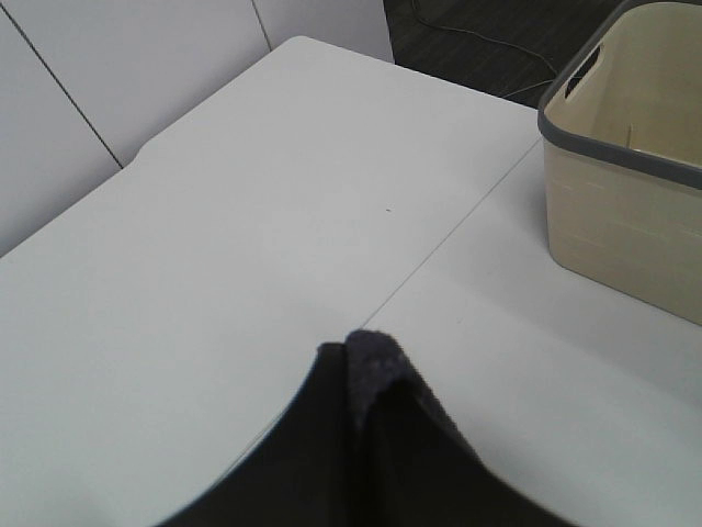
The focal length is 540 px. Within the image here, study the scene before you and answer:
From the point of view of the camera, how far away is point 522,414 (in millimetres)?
530

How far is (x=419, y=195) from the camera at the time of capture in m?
0.744

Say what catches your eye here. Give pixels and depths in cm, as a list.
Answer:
- bunched towel [373, 450]: 8.0 cm

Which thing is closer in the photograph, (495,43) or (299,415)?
(299,415)

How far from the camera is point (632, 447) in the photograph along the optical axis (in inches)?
19.26

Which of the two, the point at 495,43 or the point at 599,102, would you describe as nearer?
the point at 599,102

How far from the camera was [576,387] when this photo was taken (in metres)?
0.534

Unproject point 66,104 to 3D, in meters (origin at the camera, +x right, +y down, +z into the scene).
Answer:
(-0.446, -0.213, 0.864)

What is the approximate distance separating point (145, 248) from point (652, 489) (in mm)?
684

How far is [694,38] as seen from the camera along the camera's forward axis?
55.9 centimetres

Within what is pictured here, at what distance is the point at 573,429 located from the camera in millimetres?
510

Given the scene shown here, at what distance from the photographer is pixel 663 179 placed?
0.435 metres

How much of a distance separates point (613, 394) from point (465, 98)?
50.0cm

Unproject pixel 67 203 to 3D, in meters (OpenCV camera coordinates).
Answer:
(-0.483, -0.061, 0.937)

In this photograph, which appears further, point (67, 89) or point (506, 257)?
point (67, 89)

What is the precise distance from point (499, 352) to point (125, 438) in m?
0.426

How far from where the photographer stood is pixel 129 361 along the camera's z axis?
681mm

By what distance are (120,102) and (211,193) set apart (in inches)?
9.76
